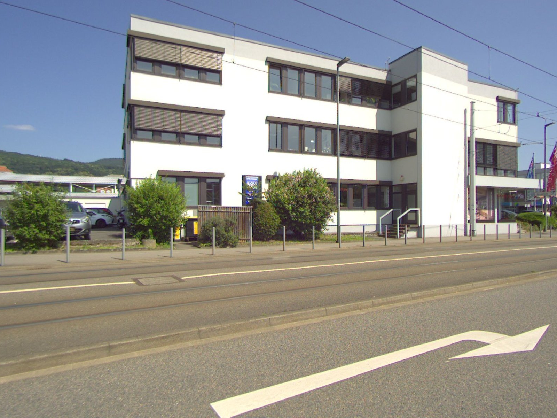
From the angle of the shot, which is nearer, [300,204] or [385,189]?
[300,204]

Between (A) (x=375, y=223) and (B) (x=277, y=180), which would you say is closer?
(B) (x=277, y=180)

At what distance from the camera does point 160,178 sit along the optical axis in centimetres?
1557

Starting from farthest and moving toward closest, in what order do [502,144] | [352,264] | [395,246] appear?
[502,144] > [395,246] > [352,264]

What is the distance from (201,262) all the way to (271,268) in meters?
2.13

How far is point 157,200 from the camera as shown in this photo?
14.4 metres

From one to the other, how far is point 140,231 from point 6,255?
15.8 feet

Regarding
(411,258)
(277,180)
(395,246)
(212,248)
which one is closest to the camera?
(411,258)

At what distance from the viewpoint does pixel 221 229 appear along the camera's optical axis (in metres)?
14.7

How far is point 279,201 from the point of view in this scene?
56.8 feet

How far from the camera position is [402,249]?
1365cm

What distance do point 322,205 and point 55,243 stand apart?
11.8 m

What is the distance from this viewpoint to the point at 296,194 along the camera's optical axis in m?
17.3

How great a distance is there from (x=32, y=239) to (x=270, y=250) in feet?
26.8

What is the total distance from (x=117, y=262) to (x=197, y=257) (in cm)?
233

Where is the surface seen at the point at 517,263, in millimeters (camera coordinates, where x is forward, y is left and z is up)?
(10007, -6696, -1476)

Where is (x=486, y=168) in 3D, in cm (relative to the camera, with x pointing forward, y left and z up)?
(3163, -1847, 343)

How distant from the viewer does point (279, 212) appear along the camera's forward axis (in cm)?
1745

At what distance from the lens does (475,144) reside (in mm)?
31210

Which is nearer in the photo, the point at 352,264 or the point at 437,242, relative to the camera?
the point at 352,264

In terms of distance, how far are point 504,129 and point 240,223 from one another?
25.2 metres

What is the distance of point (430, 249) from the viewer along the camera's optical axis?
1322 cm

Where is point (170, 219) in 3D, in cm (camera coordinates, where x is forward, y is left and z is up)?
(1407, 450, -42)
